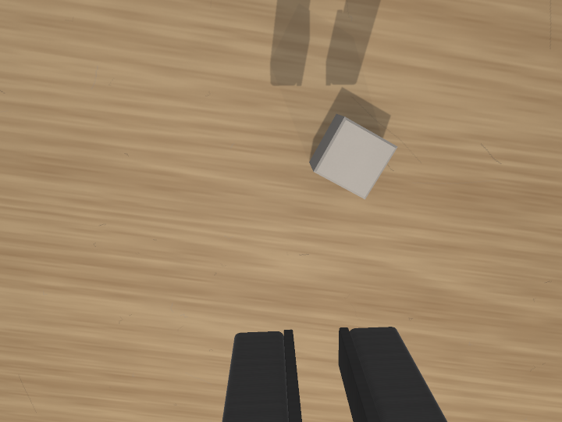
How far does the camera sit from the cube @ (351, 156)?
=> Approx. 20.5 centimeters.
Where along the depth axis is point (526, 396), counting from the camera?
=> Approx. 29.3 centimeters.
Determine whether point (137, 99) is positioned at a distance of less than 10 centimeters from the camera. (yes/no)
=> No.
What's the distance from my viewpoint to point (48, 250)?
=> Approx. 25.6 centimeters.
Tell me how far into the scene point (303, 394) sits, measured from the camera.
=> Approx. 29.2 centimeters.
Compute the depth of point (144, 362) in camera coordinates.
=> Approx. 28.3 centimeters.
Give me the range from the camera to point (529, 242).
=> Approx. 25.6 centimeters.
